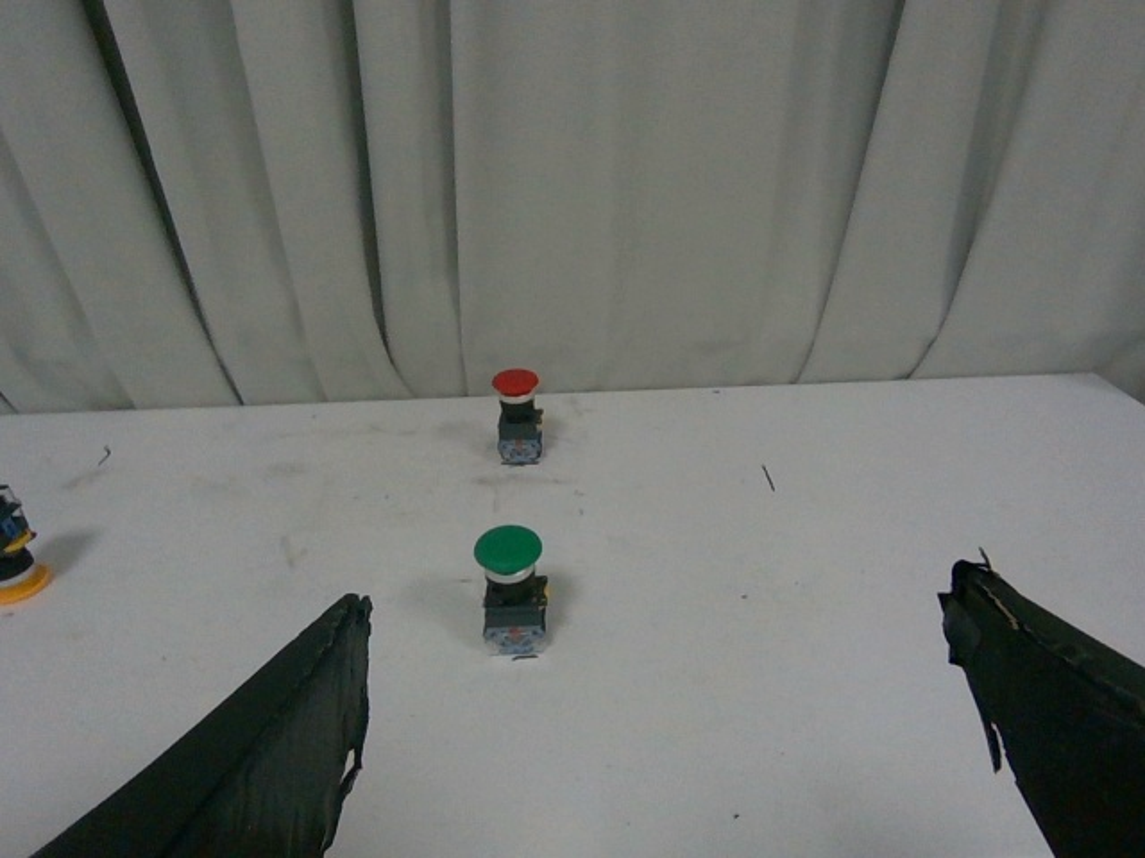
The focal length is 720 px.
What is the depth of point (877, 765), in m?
0.36
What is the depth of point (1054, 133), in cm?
57.2
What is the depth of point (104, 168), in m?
0.57
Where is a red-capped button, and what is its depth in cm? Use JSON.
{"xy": [510, 383], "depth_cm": 58.5}
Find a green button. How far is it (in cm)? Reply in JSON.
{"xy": [507, 549], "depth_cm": 40.2}
